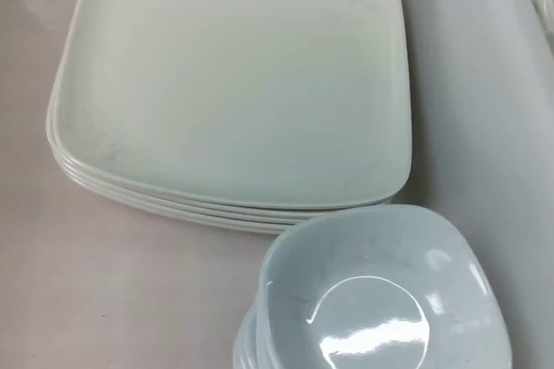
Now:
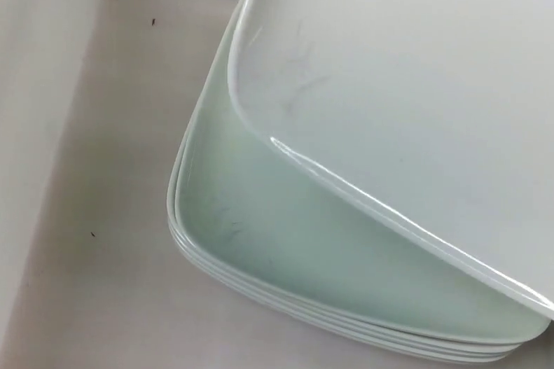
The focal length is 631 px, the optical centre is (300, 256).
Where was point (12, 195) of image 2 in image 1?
out of view
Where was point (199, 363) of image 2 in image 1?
[107, 274]
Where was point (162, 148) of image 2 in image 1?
[43, 100]
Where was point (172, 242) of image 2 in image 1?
[66, 178]
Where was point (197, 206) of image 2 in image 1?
[77, 133]
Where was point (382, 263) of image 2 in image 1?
[255, 158]
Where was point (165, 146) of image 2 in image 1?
[46, 99]
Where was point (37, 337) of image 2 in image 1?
out of view
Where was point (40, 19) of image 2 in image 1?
out of view
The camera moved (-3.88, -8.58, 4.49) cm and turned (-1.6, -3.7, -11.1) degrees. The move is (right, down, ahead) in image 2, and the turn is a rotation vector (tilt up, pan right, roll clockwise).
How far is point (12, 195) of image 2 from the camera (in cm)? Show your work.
In image 1: out of view, so can't triangulate
Depth ~ 36.1 cm
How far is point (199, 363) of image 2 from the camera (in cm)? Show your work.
In image 1: (107, 274)
Lens distortion: small
Corrected for the turn = (107, 274) rotated by (1.6, 3.7, 11.1) degrees = (152, 223)
Parallax in y = 223 - 363 = -140 px
Pixels from centre = 223 - 256 = -33 px
Depth = (focal length * move down - pixels from centre * move ahead) / parallax = (631 * (-8.58) - (-33) * 4.49) / (-140) = (-5413.98 - (-148.17)) / (-140) = -5265.81 / (-140) = 37.6 cm
